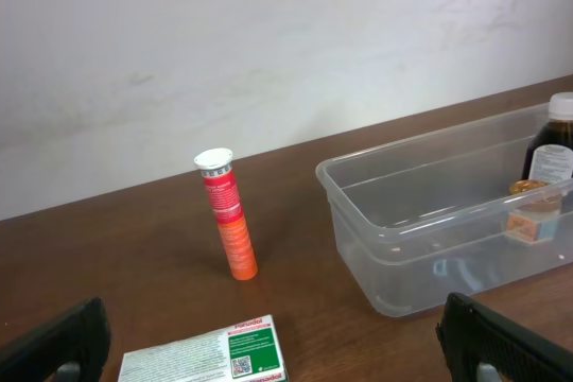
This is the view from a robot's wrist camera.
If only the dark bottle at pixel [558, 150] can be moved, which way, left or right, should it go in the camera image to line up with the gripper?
left
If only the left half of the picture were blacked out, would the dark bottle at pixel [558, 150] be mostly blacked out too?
no
